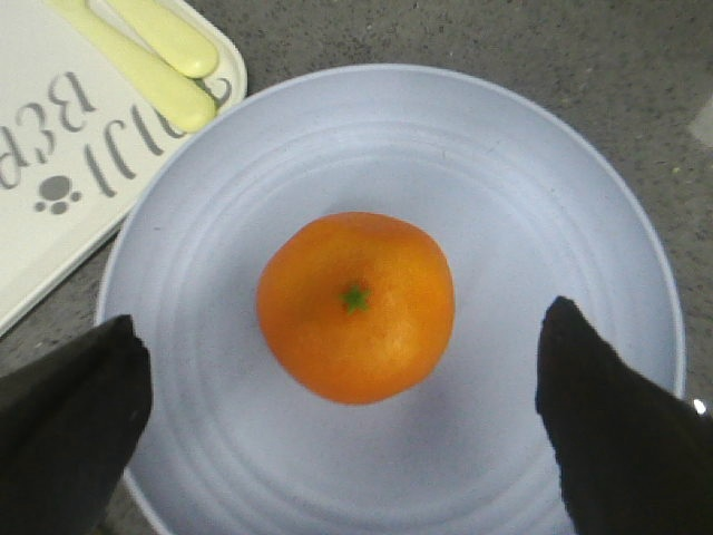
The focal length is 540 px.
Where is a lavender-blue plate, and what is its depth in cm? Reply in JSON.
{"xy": [535, 180], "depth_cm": 23.8}
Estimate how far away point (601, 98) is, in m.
0.259
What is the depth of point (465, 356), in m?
0.224
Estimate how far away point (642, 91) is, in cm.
25.9
